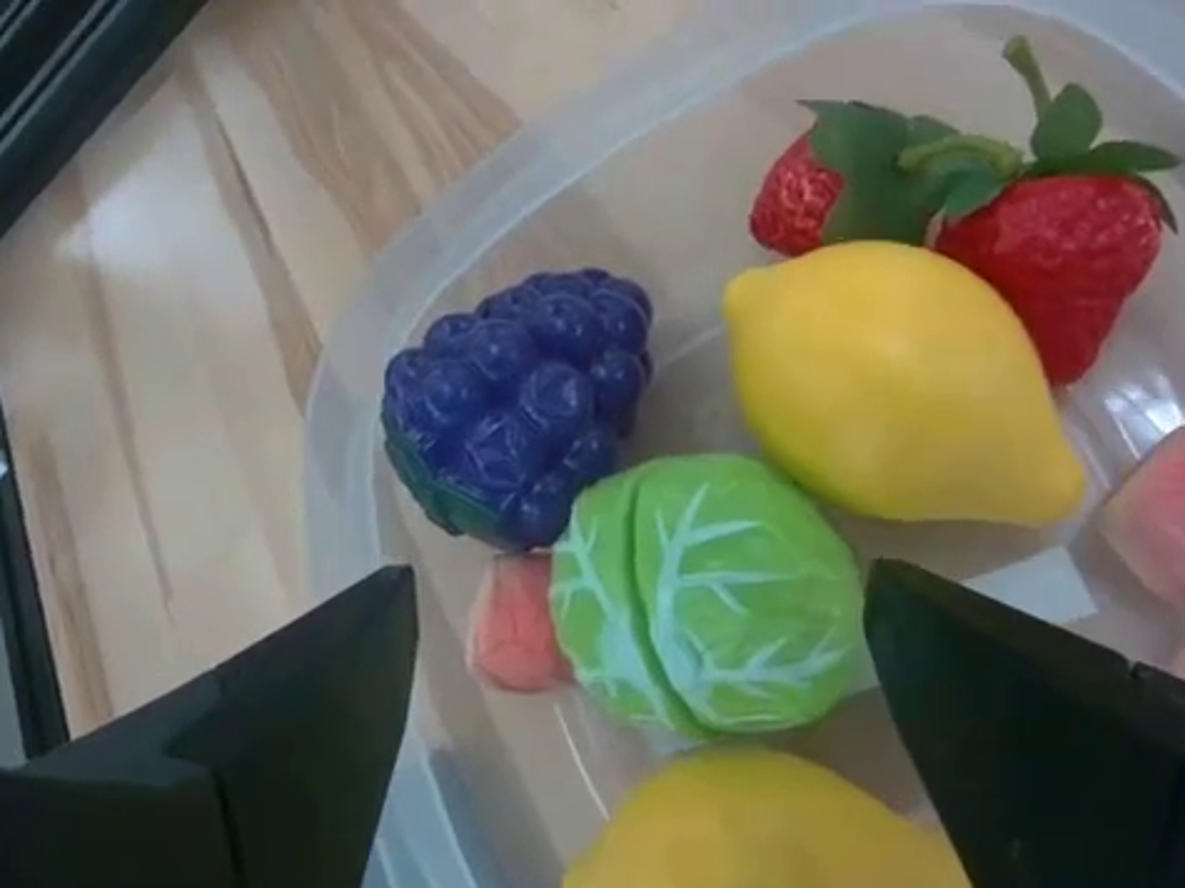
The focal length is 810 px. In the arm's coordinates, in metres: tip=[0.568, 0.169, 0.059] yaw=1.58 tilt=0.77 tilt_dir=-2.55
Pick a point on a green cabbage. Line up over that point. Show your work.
Green cabbage: pixel (709, 594)
Spot straight below the gripper: (679, 599)
Error right in the picture ≈ 0.004 m
Error up in the picture ≈ 0.000 m
Picture right, in the arm's axes = (cos(yaw), sin(yaw)) = (cos(1.58), sin(1.58)) = (-0.009, 1.000)
Picture up, in the arm's axes = (-sin(yaw), cos(yaw)) = (-1.000, -0.009)
Move = error right · picture right + error up · picture up = 0.004 · (-0.009, 1.000) + 0.000 · (-1.000, -0.009) = (0.000, 0.004) m
Goal = tip + move = (0.568, 0.169) + (0.000, 0.004) = (0.568, 0.173) m
Length of the move = √(0.000² + 0.004²) = 0.004 m
Lined up to begin with (within 0.02 m)? 0.004 < 0.02, so yes
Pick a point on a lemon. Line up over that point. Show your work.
Lemon: pixel (901, 377)
Spot straight below the gripper: (679, 599)
Error right in the picture ≈ 0.033 m
Error up in the picture ≈ 0.031 m
Picture right, in the arm's axes = (cos(yaw), sin(yaw)) = (cos(1.58), sin(1.58)) = (-0.009, 1.000)
Picture up, in the arm's axes = (-sin(yaw), cos(yaw)) = (-1.000, -0.009)
Move = error right · picture right + error up · picture up = 0.033 · (-0.009, 1.000) + 0.031 · (-1.000, -0.009) = (-0.031, 0.033) m
Goal = tip + move = (0.568, 0.169) + (-0.031, 0.033) = (0.537, 0.202) m
Length of the move = √((-0.031)² + 0.033²) = 0.045 m
Lined up to begin with (within 0.02 m)? 0.045 ≥ 0.02, so no
